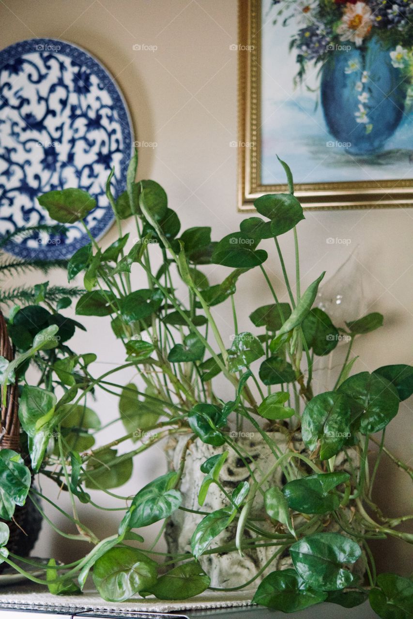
What's the minimum gripper opening that fits around the white ceramic planter located at (215, 501)? Give it in cm. Round it. Number only. -> 17
What does the glossy green leaf located at (37, 420) measure lengthwise? Give it in cm. Round it. Number only. -> 8
